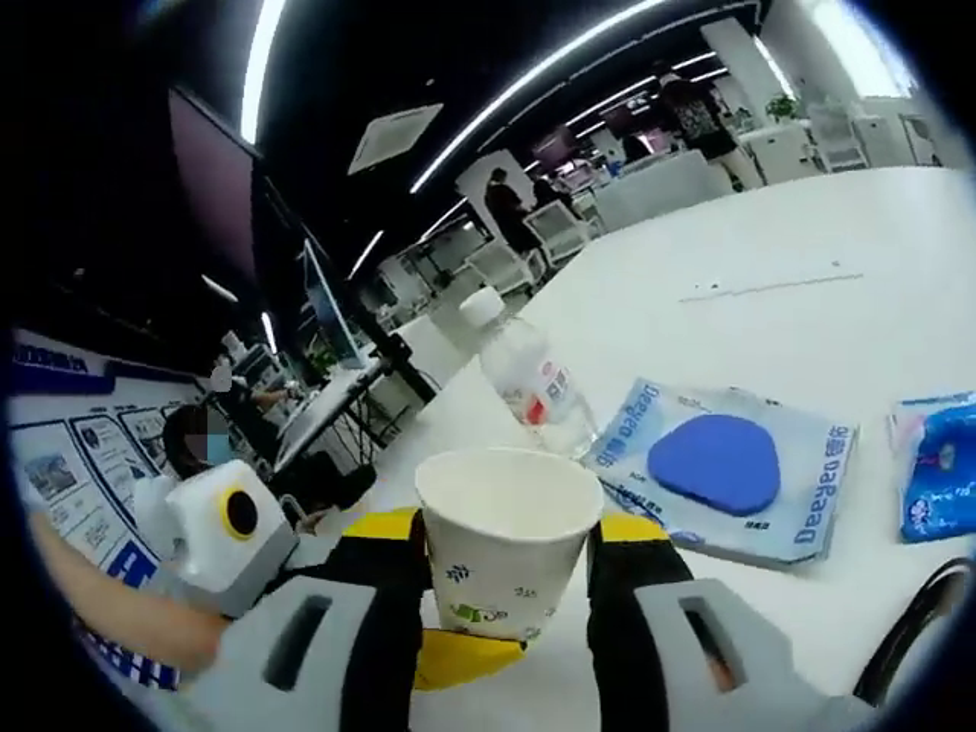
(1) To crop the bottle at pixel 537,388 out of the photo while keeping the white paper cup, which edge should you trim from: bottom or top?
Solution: Top.
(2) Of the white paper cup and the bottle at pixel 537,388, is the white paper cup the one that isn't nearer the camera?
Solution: No.
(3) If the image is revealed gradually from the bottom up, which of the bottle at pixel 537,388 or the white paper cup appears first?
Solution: The white paper cup.
